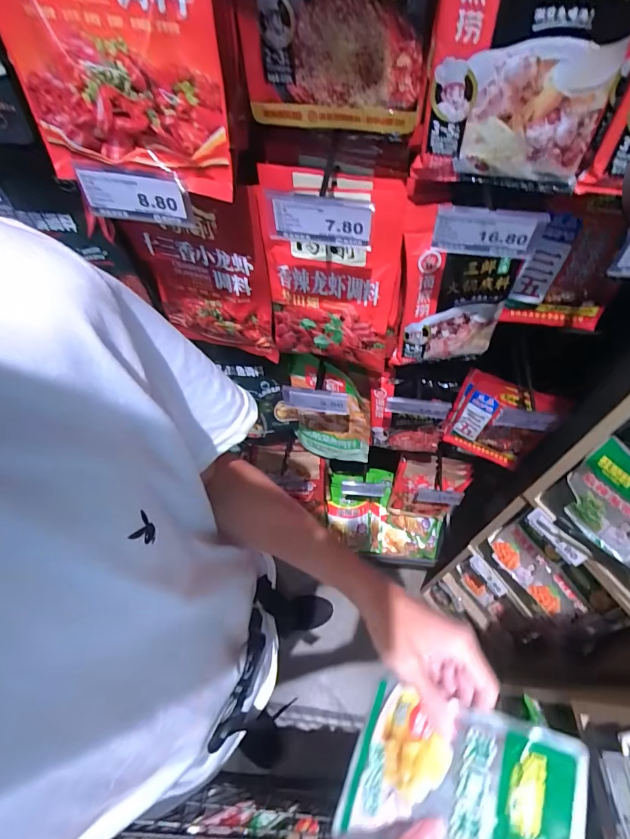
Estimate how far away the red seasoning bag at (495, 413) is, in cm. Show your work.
Opposite edges: (459, 388), (556, 426)
Real size: about 19.7 cm
Apparent size = sqrt((556 - 459)^2 + (426 - 388)^2) = 104 px
Focal length: about 420 px
Distance from the camera = focal length * real size / apparent size = 420 * 19.7 / 104 = 79.6 cm
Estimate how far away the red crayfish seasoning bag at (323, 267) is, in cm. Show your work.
Opposite edges: (344, 173), (345, 362)
Real size: about 24.1 cm
Apparent size = sqrt((345 - 344)^2 + (362 - 173)^2) = 189 px
Distance from the camera = focal length * real size / apparent size = 420 * 24.1 / 189 = 53.6 cm
